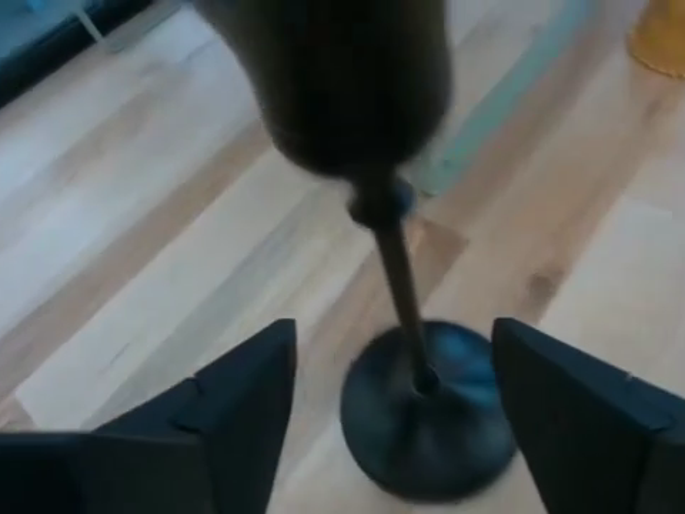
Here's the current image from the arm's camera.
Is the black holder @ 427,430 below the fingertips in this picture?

Yes.

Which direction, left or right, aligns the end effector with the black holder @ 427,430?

The answer is right.

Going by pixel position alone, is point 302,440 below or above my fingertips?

In the shot, point 302,440 is below the fingertips.

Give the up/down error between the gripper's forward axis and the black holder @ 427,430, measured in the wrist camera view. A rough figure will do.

A correction of 7 centimeters down.

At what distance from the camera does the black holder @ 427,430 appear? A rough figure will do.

Maybe 19 centimeters.

